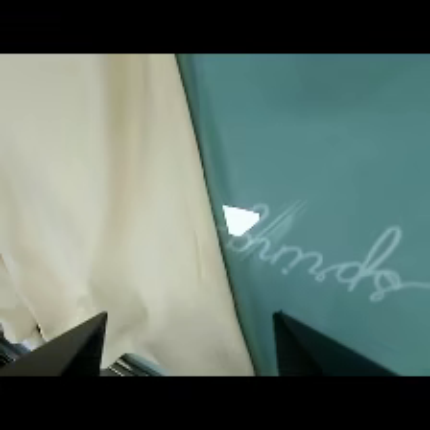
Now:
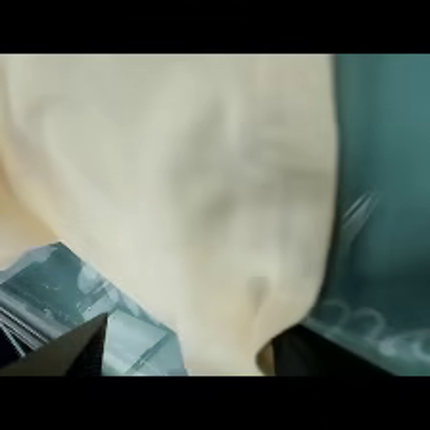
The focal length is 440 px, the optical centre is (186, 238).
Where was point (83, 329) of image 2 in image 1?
on the gripper
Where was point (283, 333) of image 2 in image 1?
moved
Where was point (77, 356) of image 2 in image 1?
on the gripper
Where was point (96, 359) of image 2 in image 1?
on the gripper
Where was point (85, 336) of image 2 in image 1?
on the gripper
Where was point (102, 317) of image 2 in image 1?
on the gripper
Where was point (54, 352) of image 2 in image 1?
on the gripper
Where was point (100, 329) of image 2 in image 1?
on the gripper
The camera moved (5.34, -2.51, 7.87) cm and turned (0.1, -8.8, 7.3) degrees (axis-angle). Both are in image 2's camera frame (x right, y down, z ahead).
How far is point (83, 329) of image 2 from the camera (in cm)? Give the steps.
Same point in image 1: it moves with the camera, so can't triangulate
Depth by eye ≈ 17.3 cm
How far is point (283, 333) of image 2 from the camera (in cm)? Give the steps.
Same point in image 1: it moved, so can't triangulate
Depth by eye ≈ 17.5 cm
